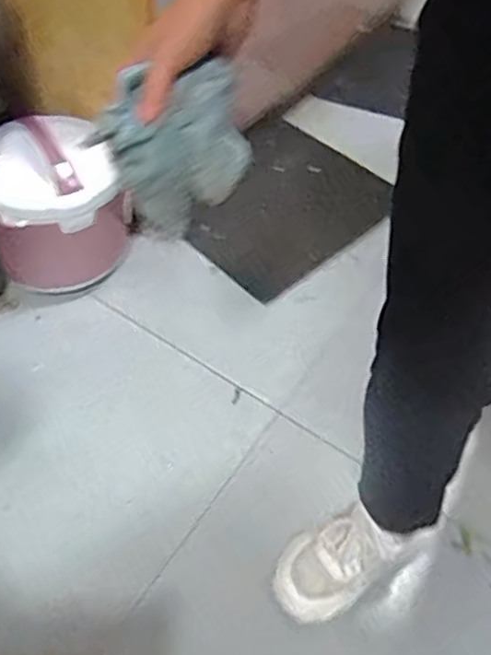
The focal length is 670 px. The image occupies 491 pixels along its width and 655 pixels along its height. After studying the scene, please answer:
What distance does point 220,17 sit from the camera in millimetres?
439

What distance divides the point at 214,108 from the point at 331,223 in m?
0.976

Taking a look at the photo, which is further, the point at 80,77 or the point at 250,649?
the point at 80,77

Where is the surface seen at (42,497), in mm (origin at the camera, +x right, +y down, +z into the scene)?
(-290, 240, 971)

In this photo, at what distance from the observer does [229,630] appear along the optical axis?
0.860m

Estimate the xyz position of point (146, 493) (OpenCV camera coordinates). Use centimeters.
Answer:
(-14.3, 23.3, 98.1)

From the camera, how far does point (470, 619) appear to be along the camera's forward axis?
905 mm

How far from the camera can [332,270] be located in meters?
1.230

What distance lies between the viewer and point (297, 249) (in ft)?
4.610

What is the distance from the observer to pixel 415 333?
625 millimetres

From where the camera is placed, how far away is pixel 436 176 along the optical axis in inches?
22.49

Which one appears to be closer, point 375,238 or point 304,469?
point 304,469

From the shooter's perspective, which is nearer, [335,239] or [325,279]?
[325,279]

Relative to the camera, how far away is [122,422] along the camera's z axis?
1.059m

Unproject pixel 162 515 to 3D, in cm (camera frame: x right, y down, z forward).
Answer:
(-11.7, 25.7, 96.0)

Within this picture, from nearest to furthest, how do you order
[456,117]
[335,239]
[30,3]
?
[456,117], [30,3], [335,239]

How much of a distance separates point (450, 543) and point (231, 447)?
32.1 cm

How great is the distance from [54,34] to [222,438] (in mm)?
740

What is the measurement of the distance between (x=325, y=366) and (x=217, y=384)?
176mm

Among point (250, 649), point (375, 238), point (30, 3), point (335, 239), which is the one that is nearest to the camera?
point (250, 649)

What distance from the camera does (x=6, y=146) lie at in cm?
103.7

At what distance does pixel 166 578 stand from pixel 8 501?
0.254m

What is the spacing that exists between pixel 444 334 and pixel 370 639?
460 millimetres
